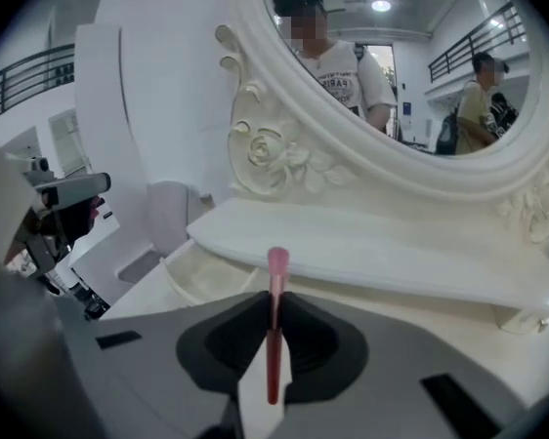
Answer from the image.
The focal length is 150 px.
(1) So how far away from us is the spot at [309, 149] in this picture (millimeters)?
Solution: 195 millimeters.
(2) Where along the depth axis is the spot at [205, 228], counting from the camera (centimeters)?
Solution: 23.2 centimeters.
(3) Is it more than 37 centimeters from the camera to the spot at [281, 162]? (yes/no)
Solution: No.
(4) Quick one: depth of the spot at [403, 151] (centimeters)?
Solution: 12.8 centimeters.
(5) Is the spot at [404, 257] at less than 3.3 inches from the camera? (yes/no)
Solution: No.
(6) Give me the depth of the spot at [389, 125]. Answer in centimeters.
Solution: 14.1 centimeters.
